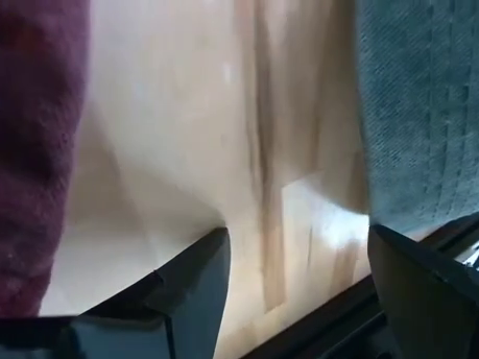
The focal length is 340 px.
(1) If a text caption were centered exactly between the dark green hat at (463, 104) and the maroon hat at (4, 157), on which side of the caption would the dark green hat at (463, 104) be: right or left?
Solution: Right
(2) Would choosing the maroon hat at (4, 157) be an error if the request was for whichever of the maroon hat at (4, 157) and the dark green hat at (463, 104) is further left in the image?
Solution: No
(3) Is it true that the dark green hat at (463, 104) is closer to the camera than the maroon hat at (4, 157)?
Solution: No
